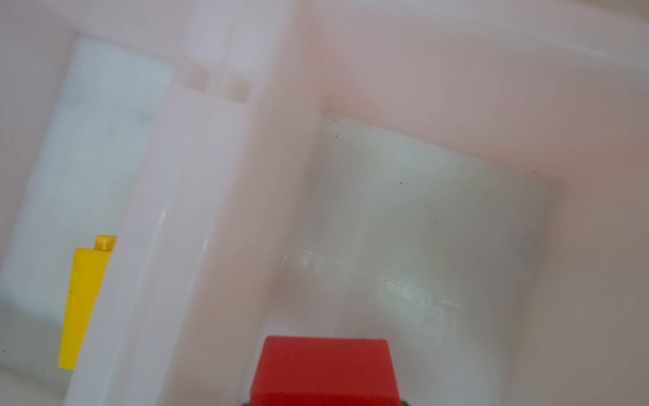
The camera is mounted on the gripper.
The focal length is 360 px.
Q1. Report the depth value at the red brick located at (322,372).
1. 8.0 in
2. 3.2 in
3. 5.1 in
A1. 2.

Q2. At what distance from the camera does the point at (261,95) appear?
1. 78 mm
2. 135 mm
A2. 1.

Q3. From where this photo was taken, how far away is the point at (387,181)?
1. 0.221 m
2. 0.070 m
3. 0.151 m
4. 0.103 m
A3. 3.

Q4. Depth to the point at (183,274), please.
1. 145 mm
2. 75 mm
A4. 2.

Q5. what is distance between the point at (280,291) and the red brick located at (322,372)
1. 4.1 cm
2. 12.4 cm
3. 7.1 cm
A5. 3.

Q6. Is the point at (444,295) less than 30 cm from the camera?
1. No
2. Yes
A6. 2.

